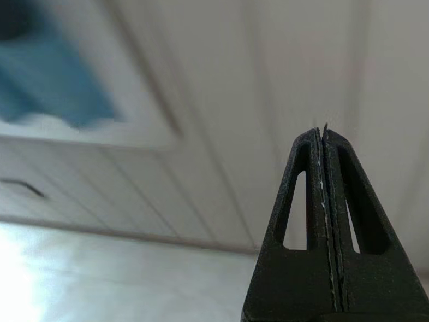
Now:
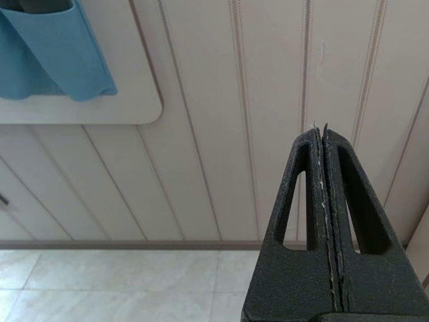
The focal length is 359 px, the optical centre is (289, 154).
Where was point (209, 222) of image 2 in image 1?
[239, 230]
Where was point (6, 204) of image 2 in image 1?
[42, 197]
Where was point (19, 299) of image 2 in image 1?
[62, 282]
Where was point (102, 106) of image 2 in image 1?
[110, 130]
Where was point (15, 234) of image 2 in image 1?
[57, 219]
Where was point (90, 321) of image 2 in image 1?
[124, 315]
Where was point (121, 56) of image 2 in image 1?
[119, 83]
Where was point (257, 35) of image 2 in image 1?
[287, 64]
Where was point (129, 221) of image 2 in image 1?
[160, 222]
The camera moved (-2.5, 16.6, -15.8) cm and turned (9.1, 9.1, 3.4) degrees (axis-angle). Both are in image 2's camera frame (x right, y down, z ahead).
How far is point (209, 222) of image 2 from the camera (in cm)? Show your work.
In image 1: (239, 230)
Lens distortion: small
Corrected for the turn = (239, 230) rotated by (-9.1, -9.1, -3.4) degrees = (182, 301)
Shift in y = 301 - 222 = 79 px
Pixels from centre = 301 - 154 = 147 px
Depth = (focal length * move down - pixels from centre * move ahead) / shift = (359 * 16.6 - 147 * (-15.8)) / 79 = (5959.4 - (-2322.6)) / 79 = 8282 / 79 = 104.8 cm
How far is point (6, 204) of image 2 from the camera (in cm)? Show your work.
In image 1: (42, 197)
Lens distortion: small
Corrected for the turn = (42, 197) rotated by (-9.1, -9.1, -3.4) degrees = (-60, 287)
Shift in y = 287 - 204 = 83 px
Pixels from centre = 287 - 154 = 133 px
Depth = (focal length * move down - pixels from centre * move ahead) / shift = (359 * 16.6 - 133 * (-15.8)) / 83 = (5959.4 - (-2101.4)) / 83 = 8060.8 / 83 = 97.1 cm
